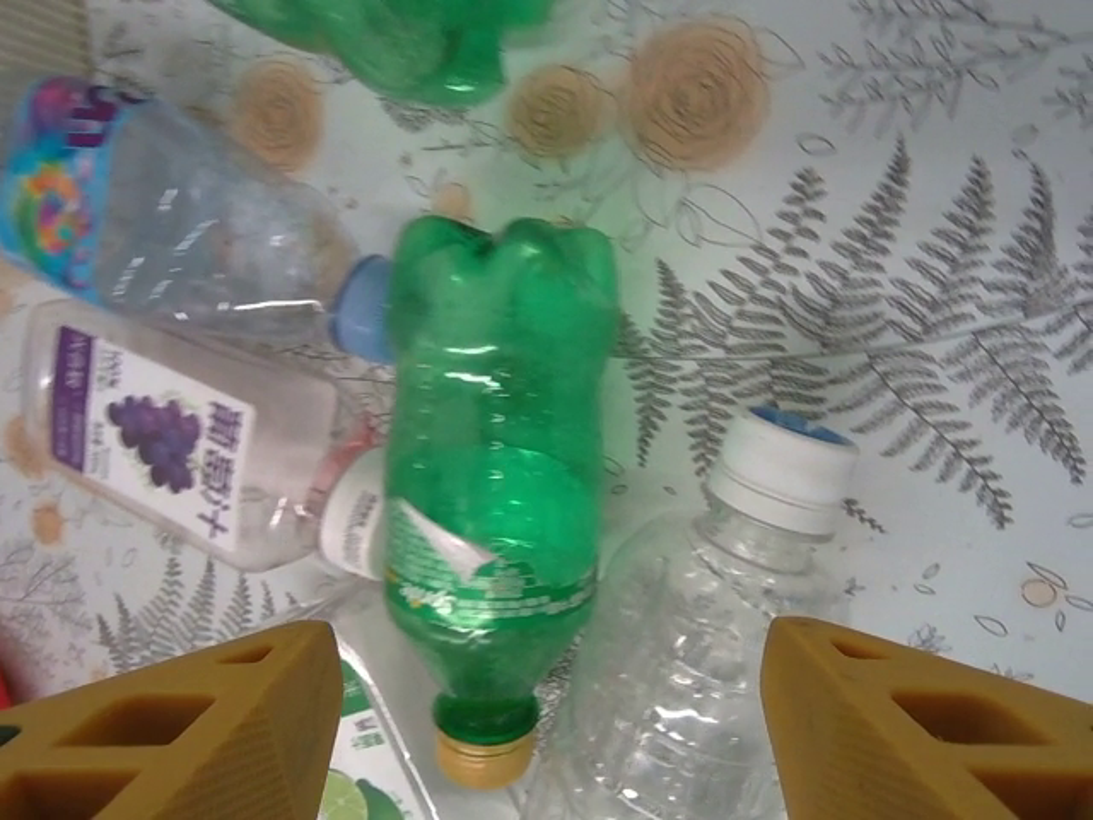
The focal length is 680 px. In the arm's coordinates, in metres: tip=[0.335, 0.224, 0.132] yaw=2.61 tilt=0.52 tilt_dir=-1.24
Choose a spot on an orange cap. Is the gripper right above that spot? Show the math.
Orange cap: at (485, 761)
Spot straight below the gripper: (706, 475)
Gap right in the picture ≈ -0.052 m
Gap up in the picture ≈ -0.078 m
Picture right, in the arm's axes = (cos(yaw), sin(yaw)) = (cos(2.61), sin(2.61)) = (-0.862, 0.507)
Picture up, in the arm's axes = (-sin(yaw), cos(yaw)) = (-0.507, -0.862)
Move = gap right * picture right + gap up * picture up = -0.052 * (-0.862, 0.507) + (-0.078) * (-0.507, -0.862) = (0.084, 0.041) m
Target = tip + move = (0.335, 0.224) + (0.084, 0.041) = (0.419, 0.265) m
Length of the move = sqrt(0.084^2 + 0.041^2) = 0.093 m
Lined up (within 0.02 m)? 0.093 >= 0.02, so no
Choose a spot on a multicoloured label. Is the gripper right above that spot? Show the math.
Multicoloured label: at (55, 188)
Spot straight below the gripper: (706, 475)
Gap right in the picture ≈ -0.193 m
Gap up in the picture ≈ 0.087 m
Picture right, in the arm's axes = (cos(yaw), sin(yaw)) = (cos(2.61), sin(2.61)) = (-0.862, 0.507)
Picture up, in the arm's axes = (-sin(yaw), cos(yaw)) = (-0.507, -0.862)
Move = gap right * picture right + gap up * picture up = -0.193 * (-0.862, 0.507) + 0.087 * (-0.507, -0.862) = (0.122, -0.173) m
Target = tip + move = (0.335, 0.224) + (0.122, -0.173) = (0.457, 0.051) m
Length of the move = sqrt(0.122^2 + (-0.173)^2) = 0.212 m
Lined up (within 0.02 m)? 0.212 >= 0.02, so no
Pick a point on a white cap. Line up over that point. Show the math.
White cap: at (779, 474)
Spot straight below the gripper: (706, 475)
Gap right in the picture ≈ 0.023 m
Gap up in the picture ≈ 0.011 m
Picture right, in the arm's axes = (cos(yaw), sin(yaw)) = (cos(2.61), sin(2.61)) = (-0.862, 0.507)
Picture up, in the arm's axes = (-sin(yaw), cos(yaw)) = (-0.507, -0.862)
Move = gap right * picture right + gap up * picture up = 0.023 * (-0.862, 0.507) + 0.011 * (-0.507, -0.862) = (-0.025, 0.002) m
Target = tip + move = (0.335, 0.224) + (-0.025, 0.002) = (0.310, 0.226) m
Length of the move = sqrt((-0.025)^2 + 0.002^2) = 0.025 m
Lined up to begin with (within 0.02 m)? 0.025 >= 0.02, so no
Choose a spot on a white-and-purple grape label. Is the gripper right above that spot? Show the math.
White-and-purple grape label: at (171, 436)
Spot straight below the gripper: (706, 475)
Gap right in the picture ≈ -0.167 m
Gap up in the picture ≈ 0.008 m
Picture right, in the arm's axes = (cos(yaw), sin(yaw)) = (cos(2.61), sin(2.61)) = (-0.862, 0.507)
Picture up, in the arm's axes = (-sin(yaw), cos(yaw)) = (-0.507, -0.862)
Move = gap right * picture right + gap up * picture up = -0.167 * (-0.862, 0.507) + 0.008 * (-0.507, -0.862) = (0.140, -0.092) m
Target = tip + move = (0.335, 0.224) + (0.140, -0.092) = (0.475, 0.132) m
Length of the move = sqrt(0.140^2 + (-0.092)^2) = 0.168 m
Lined up (within 0.02 m)? 0.168 >= 0.02, so no
